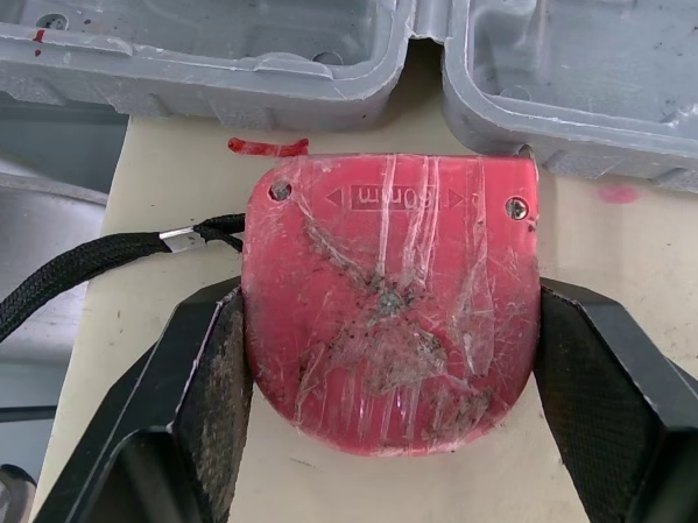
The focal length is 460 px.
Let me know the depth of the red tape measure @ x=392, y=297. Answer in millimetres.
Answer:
86 mm
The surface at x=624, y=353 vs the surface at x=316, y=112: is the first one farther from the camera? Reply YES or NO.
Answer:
NO
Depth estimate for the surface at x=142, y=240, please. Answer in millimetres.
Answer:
106 mm
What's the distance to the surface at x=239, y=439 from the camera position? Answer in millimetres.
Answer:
85 mm
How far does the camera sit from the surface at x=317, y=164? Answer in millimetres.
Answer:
91 mm
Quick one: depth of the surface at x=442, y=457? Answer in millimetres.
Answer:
95 mm
